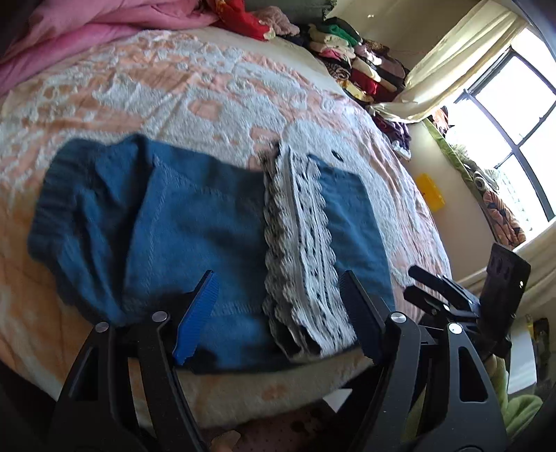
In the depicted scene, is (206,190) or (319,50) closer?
(206,190)

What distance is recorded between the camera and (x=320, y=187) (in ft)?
0.752

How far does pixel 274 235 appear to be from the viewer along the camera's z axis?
174mm

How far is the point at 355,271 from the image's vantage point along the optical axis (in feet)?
0.706

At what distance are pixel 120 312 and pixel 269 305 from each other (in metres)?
0.108

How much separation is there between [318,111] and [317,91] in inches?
7.31

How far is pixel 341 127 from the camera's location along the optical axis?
47.6cm

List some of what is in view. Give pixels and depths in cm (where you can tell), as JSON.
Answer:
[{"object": "blue denim pants", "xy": [194, 222], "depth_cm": 14.2}, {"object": "white lace band", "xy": [302, 236]}]

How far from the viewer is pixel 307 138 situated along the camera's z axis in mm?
337

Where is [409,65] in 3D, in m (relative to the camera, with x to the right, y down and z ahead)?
(1.331, -1.575, 1.407)

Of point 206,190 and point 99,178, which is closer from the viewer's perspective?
point 99,178

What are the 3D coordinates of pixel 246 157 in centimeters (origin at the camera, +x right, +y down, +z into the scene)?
(-3.5, -7.4, 23.5)

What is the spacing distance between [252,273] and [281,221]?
0.048 m

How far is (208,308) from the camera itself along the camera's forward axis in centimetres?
9.5

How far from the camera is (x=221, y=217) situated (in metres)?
0.159

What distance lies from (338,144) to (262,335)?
38.3cm

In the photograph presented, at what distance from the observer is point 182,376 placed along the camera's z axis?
0.113 meters

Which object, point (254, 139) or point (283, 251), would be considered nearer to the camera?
point (283, 251)
